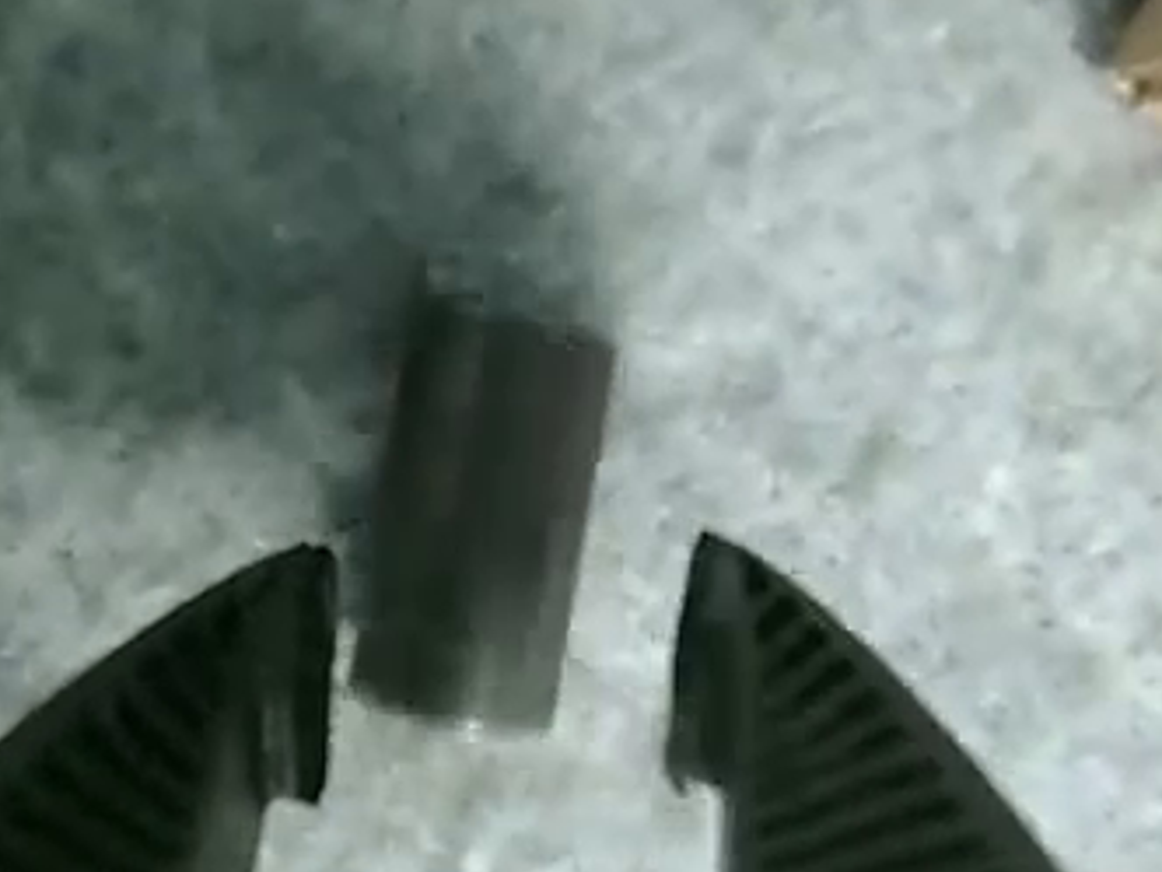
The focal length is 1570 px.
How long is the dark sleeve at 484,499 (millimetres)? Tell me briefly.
The longest visible dimension of the dark sleeve at 484,499 is 33 millimeters.
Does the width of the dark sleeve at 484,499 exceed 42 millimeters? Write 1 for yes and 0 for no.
0
